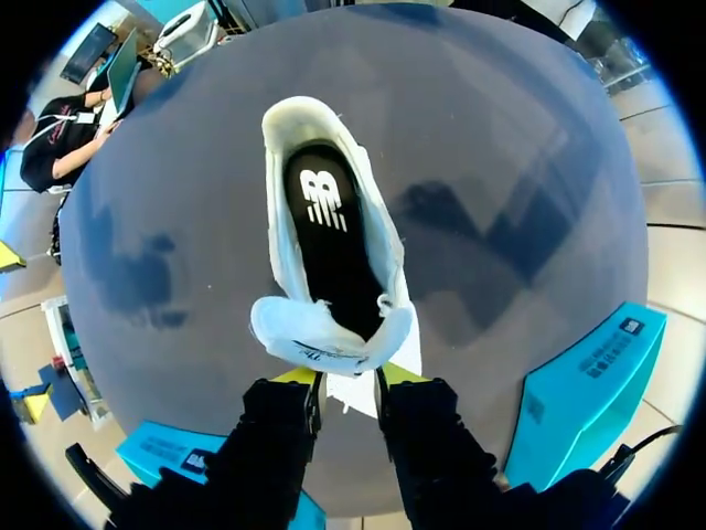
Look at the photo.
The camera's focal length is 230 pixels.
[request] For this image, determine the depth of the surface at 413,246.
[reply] about 0.234 m
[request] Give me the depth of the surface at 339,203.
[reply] about 0.192 m
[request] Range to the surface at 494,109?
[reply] about 0.208 m
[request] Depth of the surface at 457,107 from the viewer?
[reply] about 0.212 m
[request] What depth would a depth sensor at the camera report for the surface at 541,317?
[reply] about 0.236 m
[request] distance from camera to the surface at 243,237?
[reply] about 0.239 m
